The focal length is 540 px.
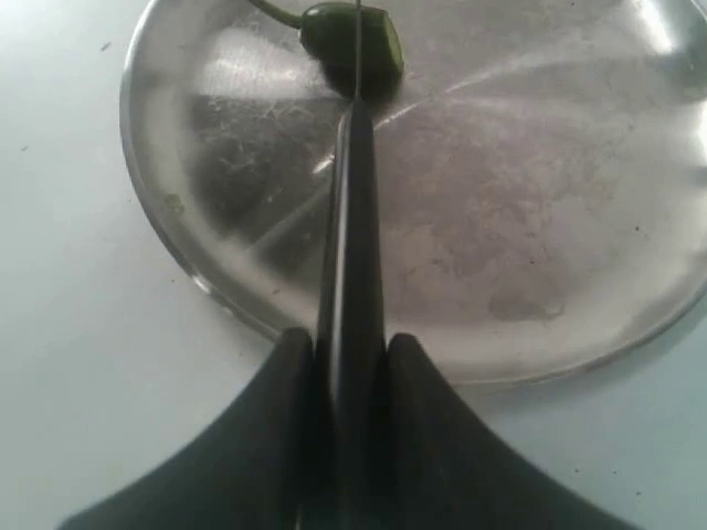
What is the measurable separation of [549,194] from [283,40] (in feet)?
0.449

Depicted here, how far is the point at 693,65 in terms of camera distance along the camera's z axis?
0.246 metres

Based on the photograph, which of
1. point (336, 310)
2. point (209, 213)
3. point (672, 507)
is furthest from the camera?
point (209, 213)

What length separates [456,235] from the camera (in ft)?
0.693

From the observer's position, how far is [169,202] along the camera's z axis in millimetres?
209

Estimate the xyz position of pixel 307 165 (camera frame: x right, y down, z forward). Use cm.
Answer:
(-1.8, -3.3, 22.3)

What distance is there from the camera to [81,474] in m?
0.173

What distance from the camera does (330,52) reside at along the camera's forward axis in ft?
0.766

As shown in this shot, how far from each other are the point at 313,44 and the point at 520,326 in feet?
0.470

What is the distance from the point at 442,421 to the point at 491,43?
0.217 meters

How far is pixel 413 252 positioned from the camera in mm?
208

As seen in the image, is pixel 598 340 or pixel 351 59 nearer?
pixel 598 340

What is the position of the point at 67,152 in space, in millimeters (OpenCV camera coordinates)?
(-118, -38, 228)

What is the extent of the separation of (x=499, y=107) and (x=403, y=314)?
0.105 m

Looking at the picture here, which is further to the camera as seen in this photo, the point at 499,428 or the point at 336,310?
the point at 499,428

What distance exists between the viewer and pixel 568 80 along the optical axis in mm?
246

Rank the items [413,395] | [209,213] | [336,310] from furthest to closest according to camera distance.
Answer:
[209,213] > [336,310] > [413,395]

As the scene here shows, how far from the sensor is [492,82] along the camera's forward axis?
24.5cm

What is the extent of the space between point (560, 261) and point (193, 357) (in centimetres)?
13.9

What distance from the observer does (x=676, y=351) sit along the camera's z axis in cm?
19.4

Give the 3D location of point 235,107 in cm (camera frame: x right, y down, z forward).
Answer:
(-5.0, -5.9, 23.4)

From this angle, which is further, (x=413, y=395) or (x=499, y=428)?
(x=499, y=428)

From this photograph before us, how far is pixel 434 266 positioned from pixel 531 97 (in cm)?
9.5
